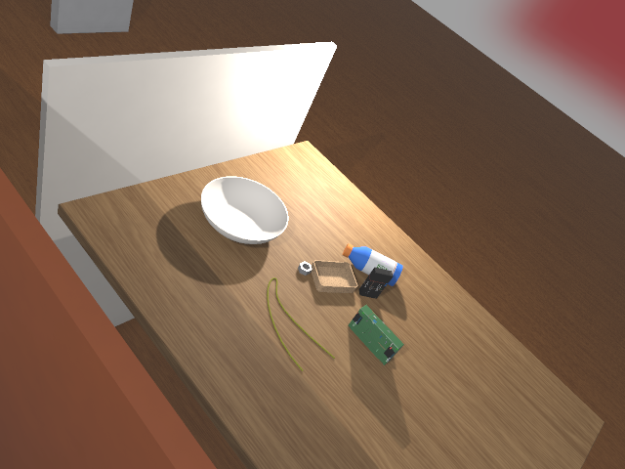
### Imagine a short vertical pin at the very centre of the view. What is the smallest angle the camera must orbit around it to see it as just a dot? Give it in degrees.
50

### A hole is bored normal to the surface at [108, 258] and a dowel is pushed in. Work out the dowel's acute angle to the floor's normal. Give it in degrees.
1

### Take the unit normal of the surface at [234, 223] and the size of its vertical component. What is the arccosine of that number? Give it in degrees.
0

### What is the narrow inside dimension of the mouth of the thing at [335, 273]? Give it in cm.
7

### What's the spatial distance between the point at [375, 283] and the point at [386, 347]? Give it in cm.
16

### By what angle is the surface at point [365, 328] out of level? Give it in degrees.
90

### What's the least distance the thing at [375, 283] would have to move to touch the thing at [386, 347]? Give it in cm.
8

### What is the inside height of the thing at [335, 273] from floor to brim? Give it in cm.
2

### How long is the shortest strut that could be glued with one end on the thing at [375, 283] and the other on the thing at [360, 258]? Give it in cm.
3

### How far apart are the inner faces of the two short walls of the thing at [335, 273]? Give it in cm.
9

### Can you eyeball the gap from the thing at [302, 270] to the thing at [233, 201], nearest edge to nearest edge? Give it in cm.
8

